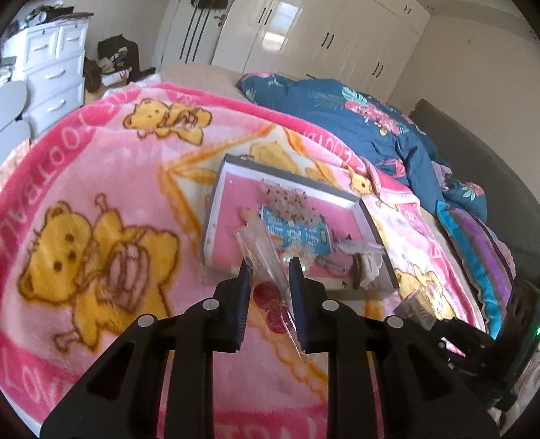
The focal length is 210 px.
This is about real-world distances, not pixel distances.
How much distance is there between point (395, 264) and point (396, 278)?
0.326ft

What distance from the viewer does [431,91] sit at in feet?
5.491

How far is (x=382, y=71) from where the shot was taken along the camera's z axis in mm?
2073

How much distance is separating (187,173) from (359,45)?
9.427ft

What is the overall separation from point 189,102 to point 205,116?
11.0 centimetres

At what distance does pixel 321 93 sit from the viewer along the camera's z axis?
2.104ft

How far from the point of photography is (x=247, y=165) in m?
0.377

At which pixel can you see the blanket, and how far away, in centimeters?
(114,172), 26.6 centimeters

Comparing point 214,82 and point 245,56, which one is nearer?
point 214,82

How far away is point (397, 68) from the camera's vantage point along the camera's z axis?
201.3 centimetres

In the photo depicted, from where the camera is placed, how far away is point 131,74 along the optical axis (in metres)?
1.262

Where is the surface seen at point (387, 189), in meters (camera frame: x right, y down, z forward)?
(0.369, -0.093, 0.594)

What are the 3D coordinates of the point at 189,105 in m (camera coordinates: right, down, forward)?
(-0.214, -0.300, 0.478)

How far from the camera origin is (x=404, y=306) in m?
0.175

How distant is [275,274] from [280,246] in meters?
0.186

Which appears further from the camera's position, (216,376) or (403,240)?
(403,240)

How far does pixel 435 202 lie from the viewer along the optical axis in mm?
683

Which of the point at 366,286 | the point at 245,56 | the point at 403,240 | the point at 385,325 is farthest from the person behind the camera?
the point at 245,56

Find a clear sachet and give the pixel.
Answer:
(266,270)
